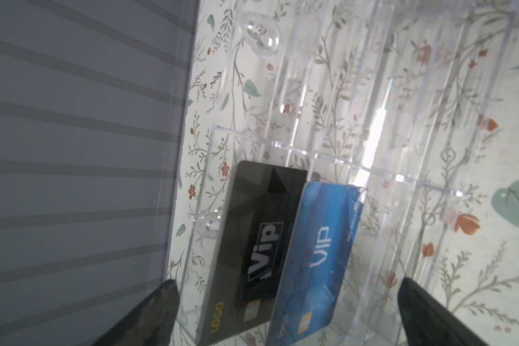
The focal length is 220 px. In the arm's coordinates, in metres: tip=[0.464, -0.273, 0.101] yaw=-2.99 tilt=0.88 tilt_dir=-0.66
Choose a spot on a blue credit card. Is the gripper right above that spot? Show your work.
Blue credit card: pixel (331, 204)
Going straight down, the gripper lands at: (321, 272)
Error right in the picture ≈ 0.009 m
Error up in the picture ≈ 0.033 m
Picture right, in the arm's axes = (cos(yaw), sin(yaw)) = (cos(-2.99), sin(-2.99)) = (-0.989, -0.151)
Picture up, in the arm's axes = (-sin(yaw), cos(yaw)) = (0.151, -0.989)
Move = error right · picture right + error up · picture up = 0.009 · (-0.989, -0.151) + 0.033 · (0.151, -0.989) = (-0.004, -0.034) m
Target = tip + move = (0.464, -0.273) + (-0.004, -0.034) = (0.460, -0.307) m
Distance to move = √((-0.004)² + (-0.034)²) = 0.034 m
Lined up (within 0.02 m)? 0.034 ≥ 0.02, so no
